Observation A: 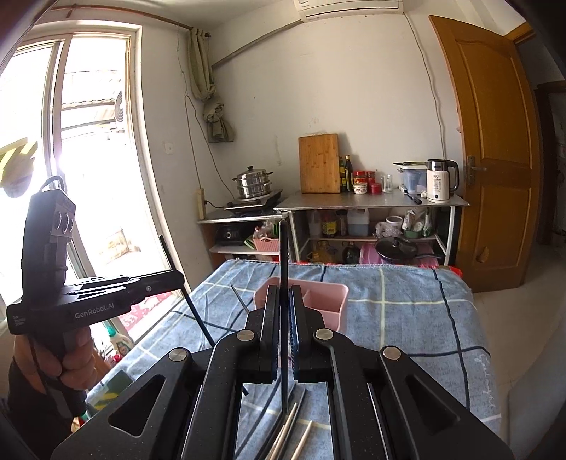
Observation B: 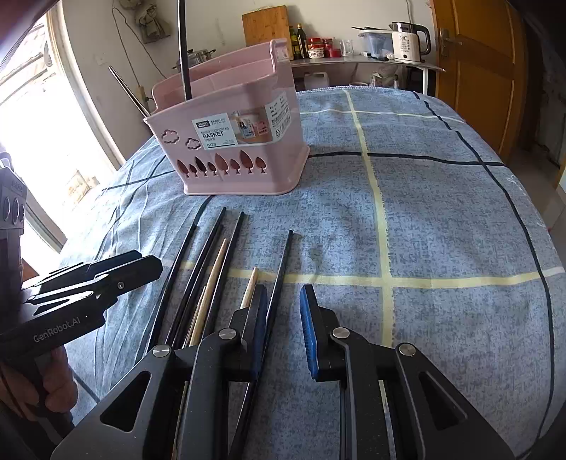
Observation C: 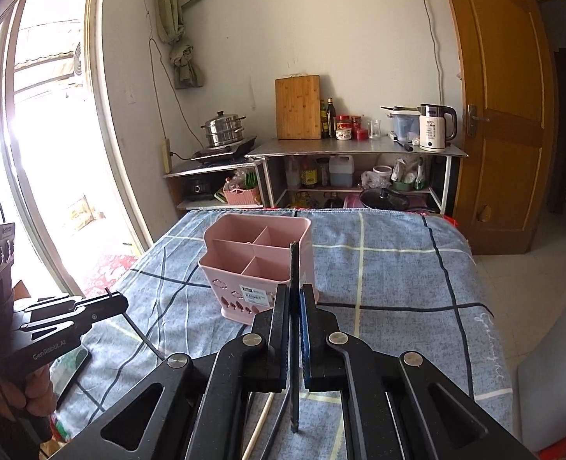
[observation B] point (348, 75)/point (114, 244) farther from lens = point (348, 75)
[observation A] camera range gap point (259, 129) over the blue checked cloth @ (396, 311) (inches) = 48.5
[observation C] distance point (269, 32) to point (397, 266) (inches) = 66.4
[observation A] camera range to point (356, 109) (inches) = 52.3
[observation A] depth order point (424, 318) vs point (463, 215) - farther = point (463, 215)
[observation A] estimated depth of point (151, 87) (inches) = 41.3
